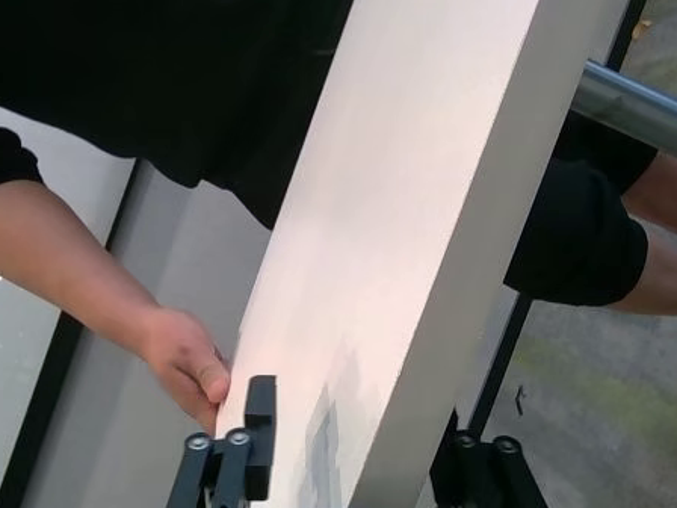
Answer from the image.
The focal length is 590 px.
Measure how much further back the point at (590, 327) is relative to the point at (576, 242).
0.65 m more distance.
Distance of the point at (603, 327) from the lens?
Roughly 1.26 m from the viewpoint.
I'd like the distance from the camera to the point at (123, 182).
The point at (123, 182) sits about 1.27 m away.
